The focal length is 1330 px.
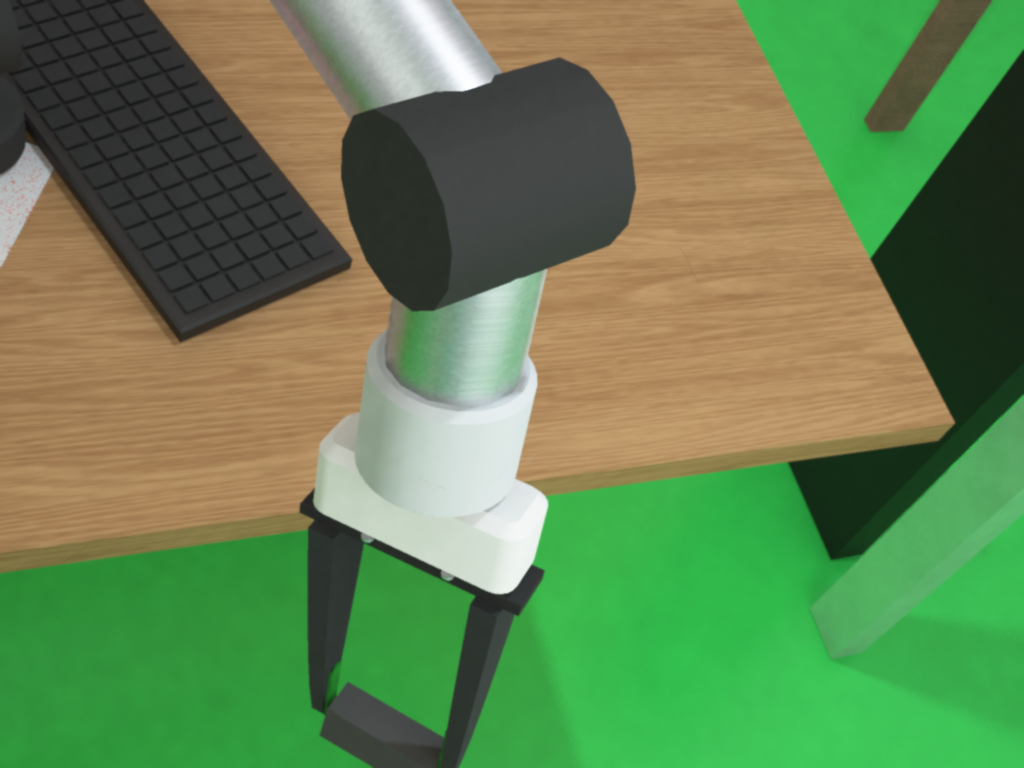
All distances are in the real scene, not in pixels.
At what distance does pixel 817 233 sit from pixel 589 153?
2.239 ft

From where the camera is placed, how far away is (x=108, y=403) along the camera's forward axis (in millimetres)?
802

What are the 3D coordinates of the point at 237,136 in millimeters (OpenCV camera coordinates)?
(-190, -172, 923)

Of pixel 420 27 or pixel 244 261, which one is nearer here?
pixel 420 27

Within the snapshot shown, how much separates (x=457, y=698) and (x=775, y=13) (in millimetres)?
2267

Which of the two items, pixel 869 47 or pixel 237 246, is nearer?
pixel 237 246

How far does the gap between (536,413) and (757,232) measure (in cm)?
26.4

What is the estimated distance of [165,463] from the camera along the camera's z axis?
78.9 centimetres

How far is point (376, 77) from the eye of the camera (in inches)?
15.62

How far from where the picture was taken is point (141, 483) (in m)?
0.778

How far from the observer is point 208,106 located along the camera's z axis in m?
0.932

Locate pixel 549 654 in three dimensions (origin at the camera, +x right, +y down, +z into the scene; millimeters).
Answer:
(48, 345, 1695)

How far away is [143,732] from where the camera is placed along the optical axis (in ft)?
4.976

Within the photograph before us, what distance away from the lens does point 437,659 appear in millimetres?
1654

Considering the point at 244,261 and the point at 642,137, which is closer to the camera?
the point at 244,261

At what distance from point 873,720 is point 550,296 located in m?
1.066

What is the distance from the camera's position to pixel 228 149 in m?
0.914

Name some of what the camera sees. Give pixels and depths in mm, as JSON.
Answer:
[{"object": "block", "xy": [379, 732], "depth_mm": 570}]
